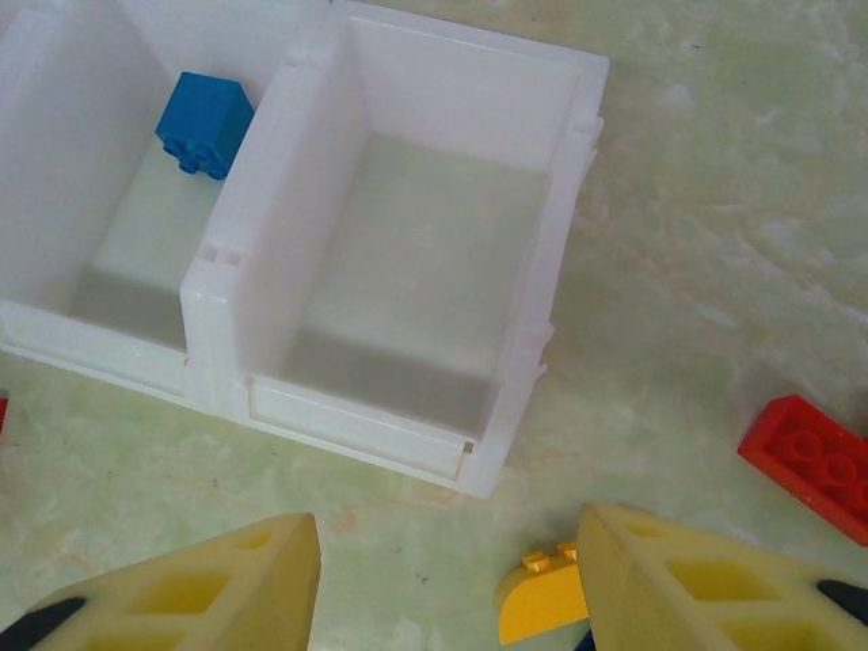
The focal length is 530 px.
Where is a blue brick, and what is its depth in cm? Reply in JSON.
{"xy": [204, 122], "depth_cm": 26.1}
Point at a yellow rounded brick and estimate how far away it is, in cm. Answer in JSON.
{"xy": [532, 600], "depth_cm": 20.3}
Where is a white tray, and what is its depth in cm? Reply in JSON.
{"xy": [366, 423], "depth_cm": 21.0}
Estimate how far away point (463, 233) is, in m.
0.276
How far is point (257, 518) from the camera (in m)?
0.244
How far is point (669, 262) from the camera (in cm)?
27.1
